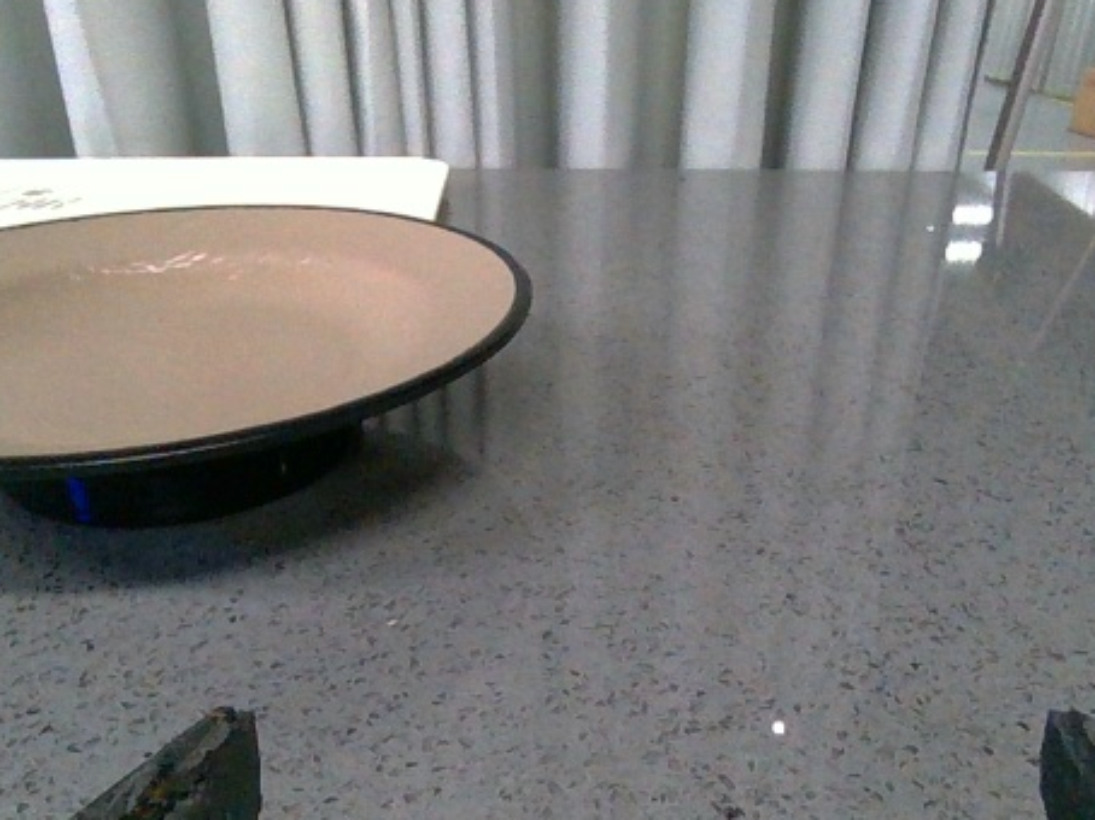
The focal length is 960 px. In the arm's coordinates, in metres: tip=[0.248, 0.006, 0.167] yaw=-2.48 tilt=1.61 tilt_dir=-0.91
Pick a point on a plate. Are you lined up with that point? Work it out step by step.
Plate: pixel (109, 343)
Where the gripper would land if lowered straight down: below the picture
Gap right in the picture ≈ -0.161 m
Gap up in the picture ≈ 0.237 m
Picture right, in the arm's axes = (cos(yaw), sin(yaw)) = (cos(-2.48), sin(-2.48)) = (-0.789, -0.614)
Picture up, in the arm's axes = (-sin(yaw), cos(yaw)) = (0.614, -0.789)
Move = gap right × picture right + gap up × picture up = -0.161 × (-0.789, -0.614) + 0.237 × (0.614, -0.789) = (0.273, -0.088) m
New position = tip + move = (0.248, 0.006) + (0.273, -0.088) = (0.521, -0.082) m
Distance to move = √(0.273² + (-0.088)²) = 0.287 m
Lined up (within 0.02 m)? 0.287 ≥ 0.02, so no
